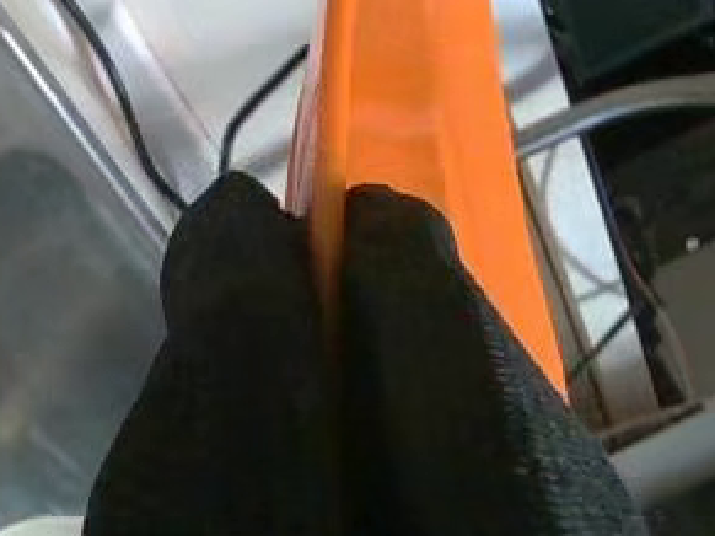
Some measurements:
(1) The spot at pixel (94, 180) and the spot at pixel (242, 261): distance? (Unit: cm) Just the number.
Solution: 39.0
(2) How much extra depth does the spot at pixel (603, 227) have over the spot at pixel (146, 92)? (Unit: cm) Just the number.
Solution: 15.7
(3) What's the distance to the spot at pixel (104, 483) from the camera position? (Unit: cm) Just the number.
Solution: 6.5
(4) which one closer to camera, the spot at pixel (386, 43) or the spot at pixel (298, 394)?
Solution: spot at pixel (298, 394)
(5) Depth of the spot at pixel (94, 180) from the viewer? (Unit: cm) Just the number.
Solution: 45.1
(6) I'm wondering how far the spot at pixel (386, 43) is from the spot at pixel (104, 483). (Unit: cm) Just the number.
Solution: 13.0
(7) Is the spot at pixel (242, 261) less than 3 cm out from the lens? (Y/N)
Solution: N
